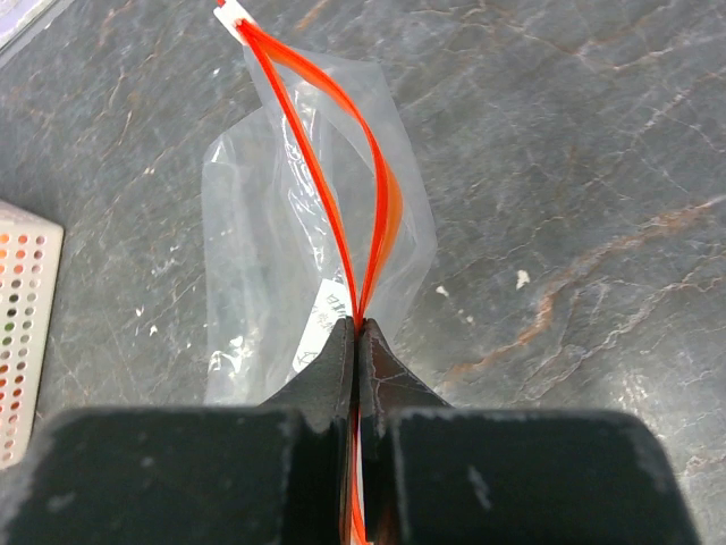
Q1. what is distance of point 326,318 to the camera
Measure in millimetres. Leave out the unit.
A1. 308

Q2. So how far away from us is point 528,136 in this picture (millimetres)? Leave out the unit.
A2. 249

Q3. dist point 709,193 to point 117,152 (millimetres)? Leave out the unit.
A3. 455

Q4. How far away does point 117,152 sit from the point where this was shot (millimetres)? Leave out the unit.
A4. 416

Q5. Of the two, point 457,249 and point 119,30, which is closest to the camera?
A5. point 457,249

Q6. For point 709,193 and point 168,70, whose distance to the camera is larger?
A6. point 168,70

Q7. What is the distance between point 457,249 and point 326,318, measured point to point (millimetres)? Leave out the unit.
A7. 103

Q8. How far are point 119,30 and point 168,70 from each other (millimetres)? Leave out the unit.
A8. 86

